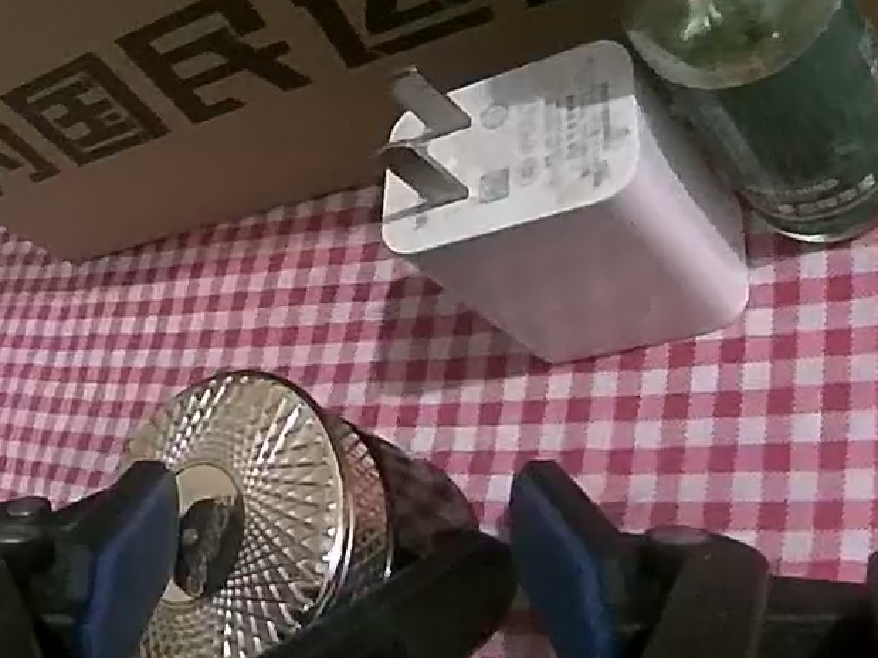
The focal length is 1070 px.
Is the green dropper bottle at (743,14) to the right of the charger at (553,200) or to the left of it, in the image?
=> right
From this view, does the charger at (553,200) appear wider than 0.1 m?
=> no
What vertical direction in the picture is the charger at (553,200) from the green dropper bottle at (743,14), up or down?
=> down
